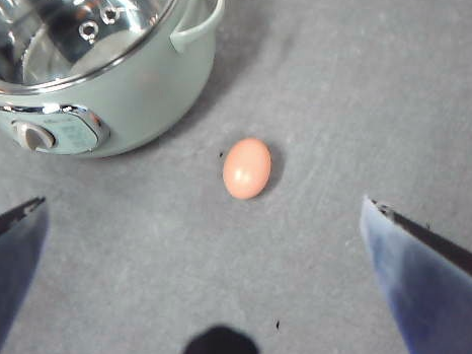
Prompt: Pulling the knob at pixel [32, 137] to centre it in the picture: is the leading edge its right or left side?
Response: right

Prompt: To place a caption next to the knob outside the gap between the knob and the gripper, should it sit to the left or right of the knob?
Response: left

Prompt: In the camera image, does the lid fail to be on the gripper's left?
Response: no

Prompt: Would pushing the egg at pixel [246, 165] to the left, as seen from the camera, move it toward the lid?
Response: yes

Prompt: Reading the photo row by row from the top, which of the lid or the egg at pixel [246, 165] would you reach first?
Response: the lid

